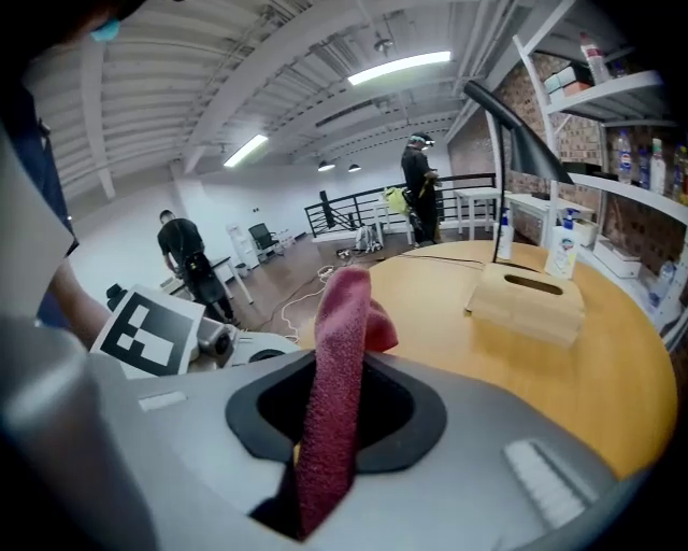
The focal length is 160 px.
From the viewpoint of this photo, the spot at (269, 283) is 278 cm away.
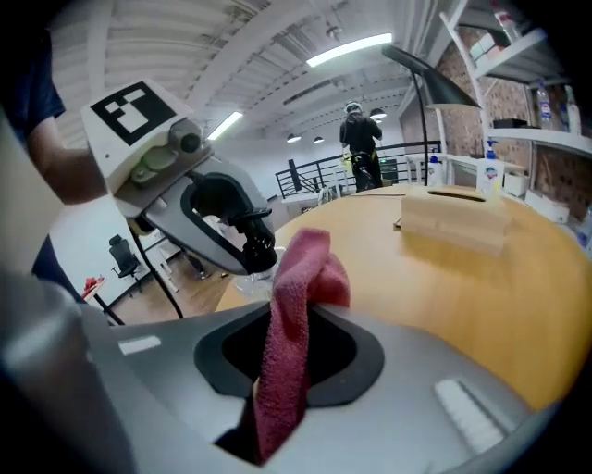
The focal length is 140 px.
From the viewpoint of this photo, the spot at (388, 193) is 52 cm away.
